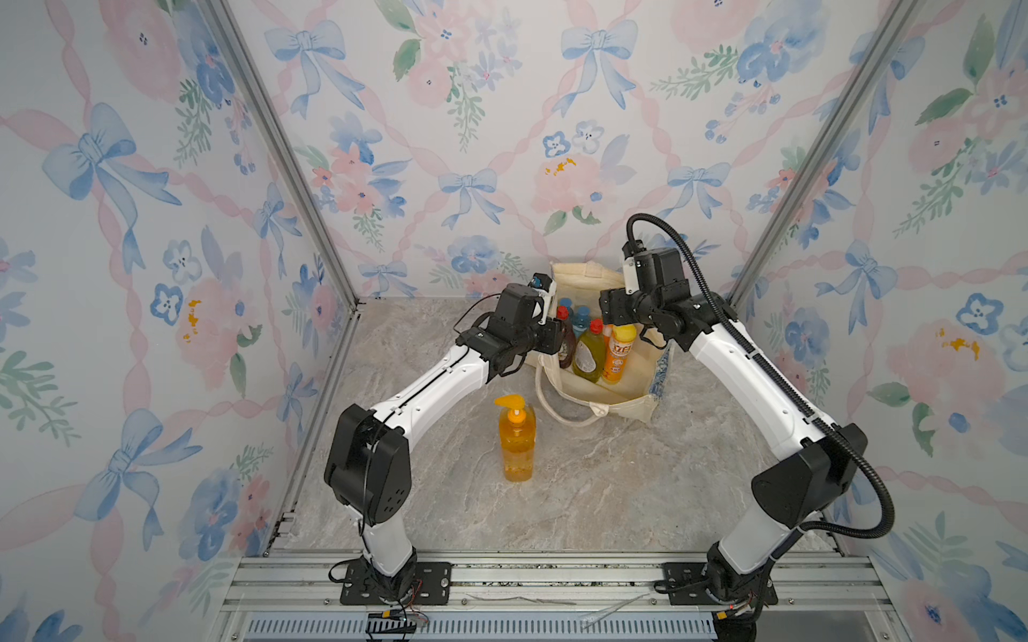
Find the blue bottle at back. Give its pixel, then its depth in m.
(580, 321), 1.007 m
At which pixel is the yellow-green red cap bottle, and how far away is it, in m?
(589, 355), 0.963 m
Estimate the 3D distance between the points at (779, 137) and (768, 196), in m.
0.152
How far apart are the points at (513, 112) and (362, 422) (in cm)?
73.3
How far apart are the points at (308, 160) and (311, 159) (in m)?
0.008
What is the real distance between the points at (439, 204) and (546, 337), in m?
0.504
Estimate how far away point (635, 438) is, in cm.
95.4
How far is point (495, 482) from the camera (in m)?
0.885
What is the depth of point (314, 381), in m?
1.066
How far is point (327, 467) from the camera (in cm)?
49.6
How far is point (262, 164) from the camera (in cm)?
85.4
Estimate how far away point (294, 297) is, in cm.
97.9
